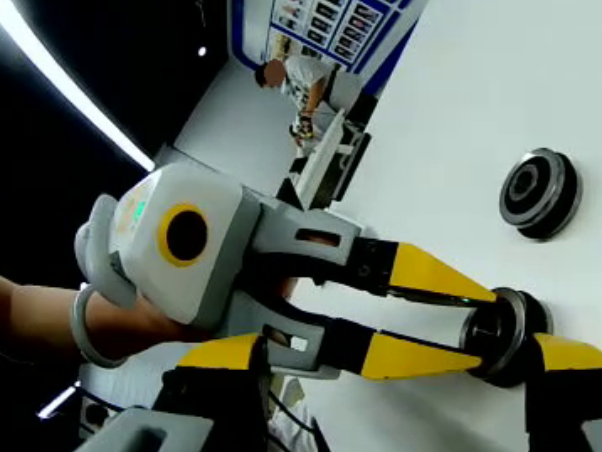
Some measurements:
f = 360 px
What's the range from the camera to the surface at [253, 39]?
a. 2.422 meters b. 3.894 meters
b
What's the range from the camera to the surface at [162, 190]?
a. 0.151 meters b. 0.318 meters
a
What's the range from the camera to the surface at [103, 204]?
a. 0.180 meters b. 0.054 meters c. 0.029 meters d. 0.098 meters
a
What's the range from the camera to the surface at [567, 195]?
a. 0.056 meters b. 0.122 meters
b
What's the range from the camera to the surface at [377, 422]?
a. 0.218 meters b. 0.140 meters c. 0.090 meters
a
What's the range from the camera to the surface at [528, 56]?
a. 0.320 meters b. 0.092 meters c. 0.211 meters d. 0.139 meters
c
